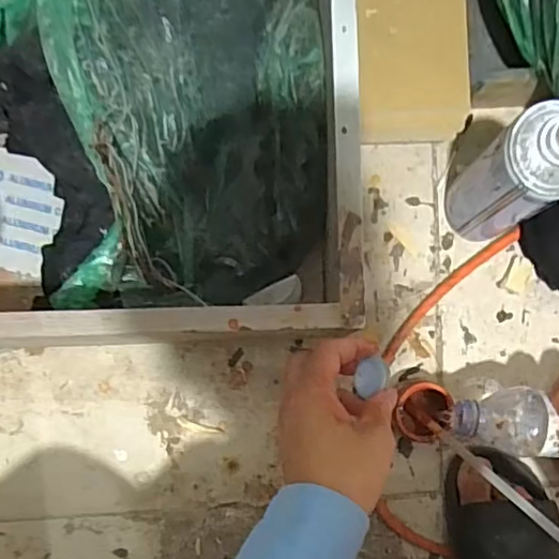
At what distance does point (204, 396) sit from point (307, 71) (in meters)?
0.283

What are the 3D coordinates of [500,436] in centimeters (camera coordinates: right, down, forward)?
(18.1, 12.8, 46.1)

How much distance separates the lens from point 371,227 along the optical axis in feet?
1.907

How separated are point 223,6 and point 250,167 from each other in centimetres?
11.7

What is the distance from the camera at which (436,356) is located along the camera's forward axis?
568 mm

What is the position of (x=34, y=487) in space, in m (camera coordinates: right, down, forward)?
(-0.226, 0.196, 0.550)

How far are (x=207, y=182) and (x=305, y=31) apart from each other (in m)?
0.131

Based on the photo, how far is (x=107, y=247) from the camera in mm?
536

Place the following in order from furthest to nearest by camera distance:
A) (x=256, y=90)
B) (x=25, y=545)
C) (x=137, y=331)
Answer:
(x=25, y=545) > (x=256, y=90) > (x=137, y=331)

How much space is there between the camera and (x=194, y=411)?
22.12 inches

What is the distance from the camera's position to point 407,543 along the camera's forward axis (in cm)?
54.2

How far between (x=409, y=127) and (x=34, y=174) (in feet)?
1.024

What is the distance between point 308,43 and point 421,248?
19.6cm

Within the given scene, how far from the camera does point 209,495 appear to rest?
55.2 centimetres

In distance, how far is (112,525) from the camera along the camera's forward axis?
0.548 metres

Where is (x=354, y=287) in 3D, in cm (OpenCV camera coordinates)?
(5.4, 0.9, 42.4)

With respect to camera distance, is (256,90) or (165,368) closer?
(256,90)

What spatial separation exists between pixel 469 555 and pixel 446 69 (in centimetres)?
41.6

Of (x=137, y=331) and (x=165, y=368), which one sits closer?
(x=137, y=331)

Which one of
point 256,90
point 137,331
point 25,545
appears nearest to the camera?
point 137,331

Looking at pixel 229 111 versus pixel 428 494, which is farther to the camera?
pixel 428 494

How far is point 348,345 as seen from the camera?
0.411 metres

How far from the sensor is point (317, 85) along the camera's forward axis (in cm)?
50.3
